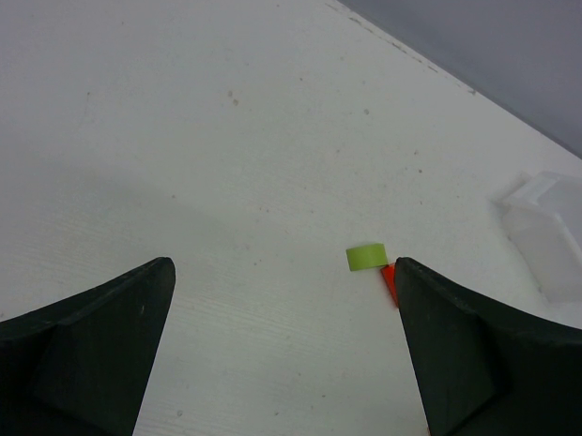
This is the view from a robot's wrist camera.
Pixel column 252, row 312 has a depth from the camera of 34.6 centimeters.
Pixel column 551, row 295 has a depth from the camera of 51.4 centimeters.
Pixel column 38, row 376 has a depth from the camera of 7.4 centimeters.
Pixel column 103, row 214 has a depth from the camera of 32.1 centimeters.
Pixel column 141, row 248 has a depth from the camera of 32.5 centimeters.
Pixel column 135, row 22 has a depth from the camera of 38.8 centimeters.
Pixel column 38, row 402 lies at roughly 7.4 centimeters from the camera.
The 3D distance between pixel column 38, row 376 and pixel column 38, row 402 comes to 0.5 centimeters.
